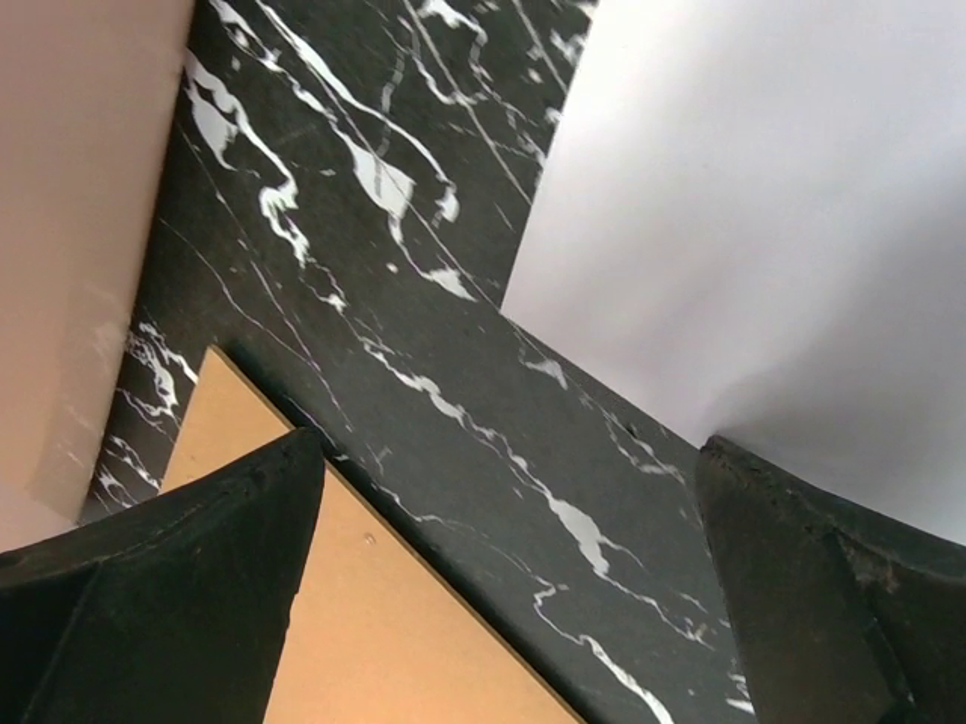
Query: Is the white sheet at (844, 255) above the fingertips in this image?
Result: Yes
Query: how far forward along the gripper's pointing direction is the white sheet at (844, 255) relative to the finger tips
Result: Roughly 0.007 m
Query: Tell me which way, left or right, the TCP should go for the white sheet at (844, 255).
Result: Right
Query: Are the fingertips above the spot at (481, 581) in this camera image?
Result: Yes
